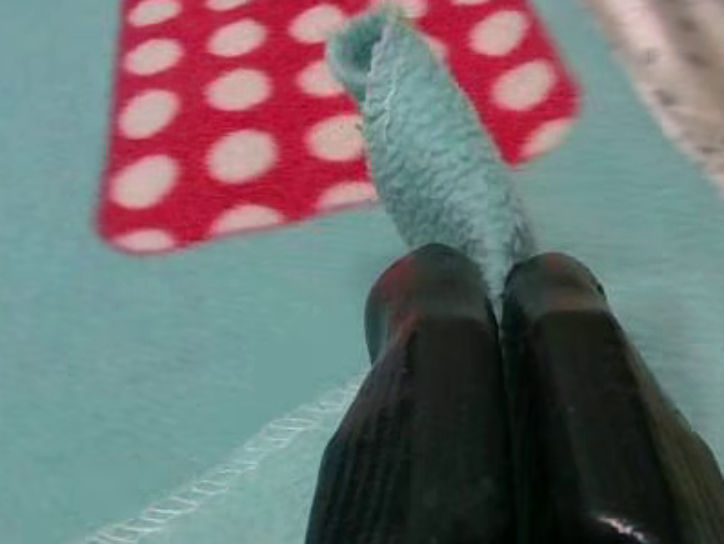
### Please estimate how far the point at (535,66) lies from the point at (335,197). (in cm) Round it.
7 cm

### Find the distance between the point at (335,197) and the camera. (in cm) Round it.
19 cm

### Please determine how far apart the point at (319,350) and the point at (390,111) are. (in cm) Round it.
5 cm

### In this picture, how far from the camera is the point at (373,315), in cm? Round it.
9 cm

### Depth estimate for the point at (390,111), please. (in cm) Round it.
12 cm

